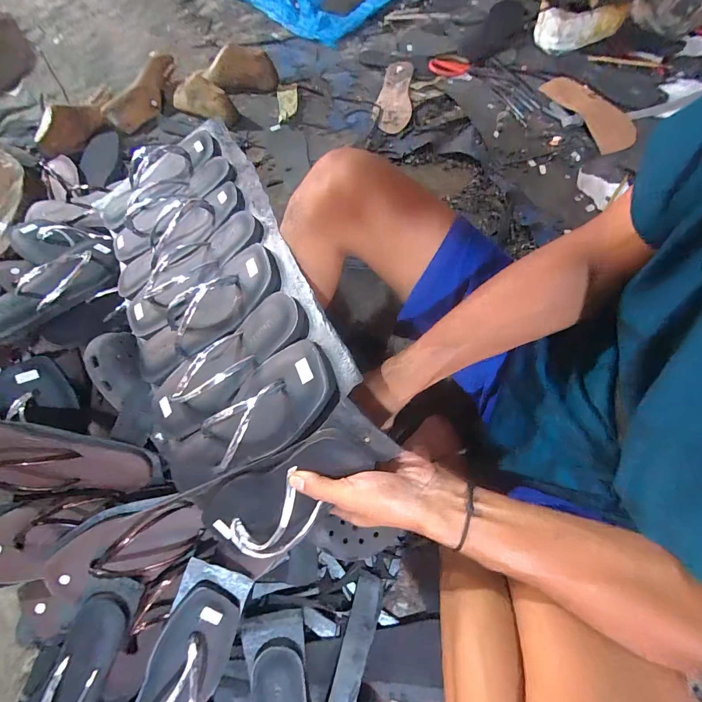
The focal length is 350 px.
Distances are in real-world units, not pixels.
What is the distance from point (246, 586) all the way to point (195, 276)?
1.341 feet

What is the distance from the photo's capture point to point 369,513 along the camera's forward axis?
0.954 ft

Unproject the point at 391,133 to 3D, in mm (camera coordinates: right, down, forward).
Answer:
(94, -501, 806)

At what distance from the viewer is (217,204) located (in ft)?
1.612

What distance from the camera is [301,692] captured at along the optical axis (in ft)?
1.417

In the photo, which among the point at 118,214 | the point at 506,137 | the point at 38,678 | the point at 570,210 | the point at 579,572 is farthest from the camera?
the point at 506,137

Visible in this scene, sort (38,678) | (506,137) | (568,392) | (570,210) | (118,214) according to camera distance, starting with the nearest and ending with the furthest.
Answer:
(568,392) → (38,678) → (118,214) → (570,210) → (506,137)

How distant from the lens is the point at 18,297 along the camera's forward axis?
18.86 inches

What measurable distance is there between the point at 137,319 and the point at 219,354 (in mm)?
177

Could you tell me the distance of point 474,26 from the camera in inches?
36.28

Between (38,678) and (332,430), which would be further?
(38,678)

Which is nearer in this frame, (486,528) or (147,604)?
(486,528)

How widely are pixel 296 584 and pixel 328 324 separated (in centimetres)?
37.6

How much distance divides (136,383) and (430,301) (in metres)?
0.400

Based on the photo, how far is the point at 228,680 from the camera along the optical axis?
436 millimetres

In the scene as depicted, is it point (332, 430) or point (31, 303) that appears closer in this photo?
point (332, 430)

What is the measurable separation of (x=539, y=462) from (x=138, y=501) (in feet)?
1.626

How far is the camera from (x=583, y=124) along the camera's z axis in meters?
0.778

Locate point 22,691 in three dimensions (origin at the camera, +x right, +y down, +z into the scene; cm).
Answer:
(-41.7, 43.3, 44.3)

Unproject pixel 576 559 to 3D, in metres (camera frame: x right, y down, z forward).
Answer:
(0.171, 0.158, 0.264)

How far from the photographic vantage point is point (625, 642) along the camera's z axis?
25.3 cm

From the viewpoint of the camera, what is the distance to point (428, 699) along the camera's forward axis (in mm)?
445

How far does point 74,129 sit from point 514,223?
3.152ft
